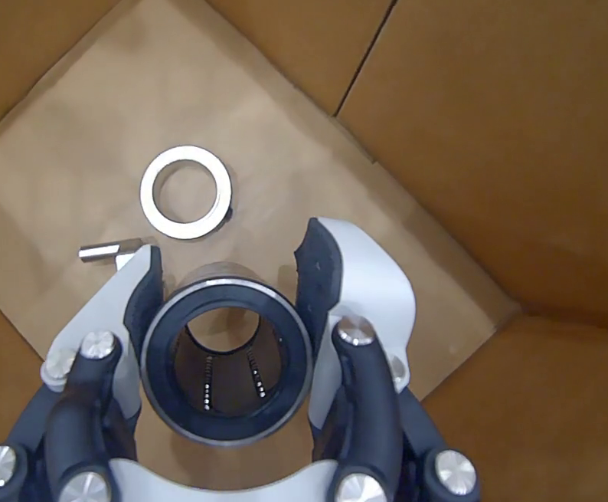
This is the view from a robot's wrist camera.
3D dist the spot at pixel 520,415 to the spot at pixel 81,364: 15.8 cm
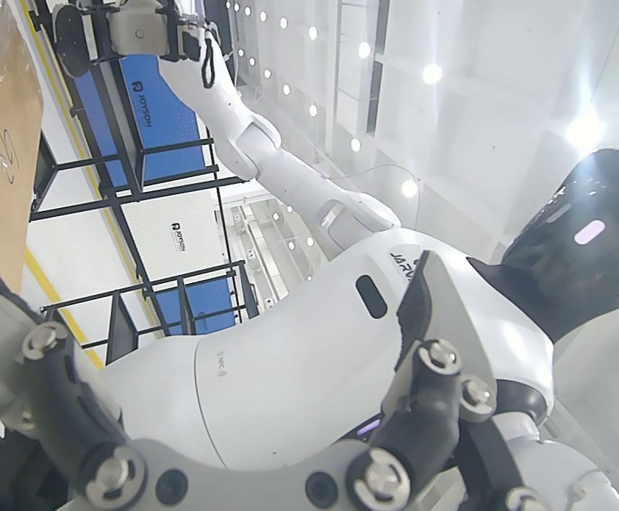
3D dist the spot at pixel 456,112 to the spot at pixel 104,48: 464.0 cm
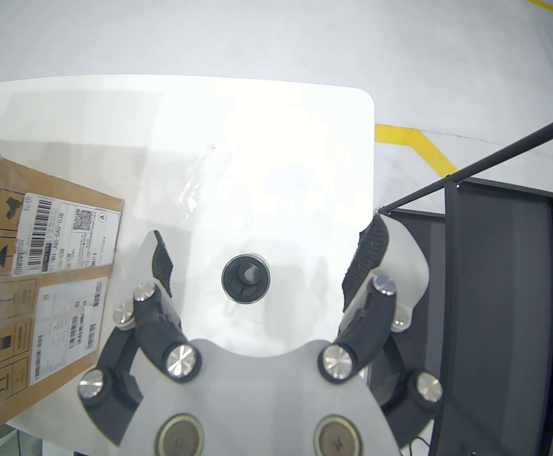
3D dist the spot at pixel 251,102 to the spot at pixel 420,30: 153.8 cm
